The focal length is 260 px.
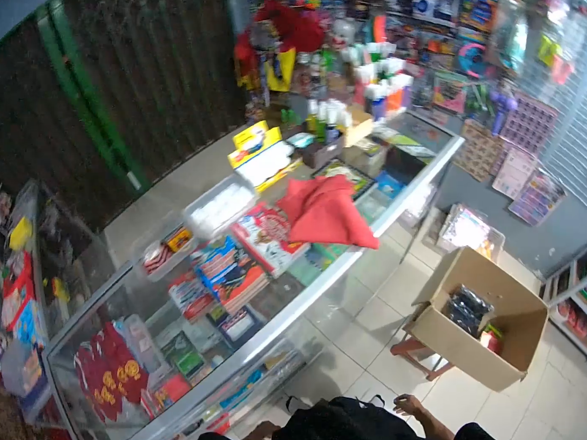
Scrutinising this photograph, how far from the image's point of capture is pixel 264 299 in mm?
904

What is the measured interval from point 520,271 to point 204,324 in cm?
199.4

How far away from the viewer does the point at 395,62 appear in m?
0.683

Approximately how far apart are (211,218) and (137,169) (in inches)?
82.54

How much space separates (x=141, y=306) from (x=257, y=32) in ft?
7.280

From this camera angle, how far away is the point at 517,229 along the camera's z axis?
1292 mm

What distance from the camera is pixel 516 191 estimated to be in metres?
1.161

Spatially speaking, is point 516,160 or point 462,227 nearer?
point 516,160

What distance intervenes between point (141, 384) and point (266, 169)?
66.8cm

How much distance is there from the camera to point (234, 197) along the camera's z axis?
1.993 ft

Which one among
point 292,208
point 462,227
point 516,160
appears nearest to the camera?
point 292,208

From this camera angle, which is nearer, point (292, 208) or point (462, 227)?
point (292, 208)

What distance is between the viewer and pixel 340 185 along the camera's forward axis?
591 mm

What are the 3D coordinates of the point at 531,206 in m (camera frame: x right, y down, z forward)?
(1.502, -0.118, 1.132)

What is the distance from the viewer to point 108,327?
1.920 ft

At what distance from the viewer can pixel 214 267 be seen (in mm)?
696

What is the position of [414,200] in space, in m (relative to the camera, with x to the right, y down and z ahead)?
(0.919, -0.161, 1.843)

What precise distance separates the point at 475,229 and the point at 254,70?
2.155m

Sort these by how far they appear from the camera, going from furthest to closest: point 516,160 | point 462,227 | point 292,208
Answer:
point 462,227 → point 516,160 → point 292,208

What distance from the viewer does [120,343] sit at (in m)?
0.554

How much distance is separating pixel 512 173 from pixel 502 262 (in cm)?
64.6

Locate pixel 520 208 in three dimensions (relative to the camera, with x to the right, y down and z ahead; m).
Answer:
(1.442, -0.101, 1.193)
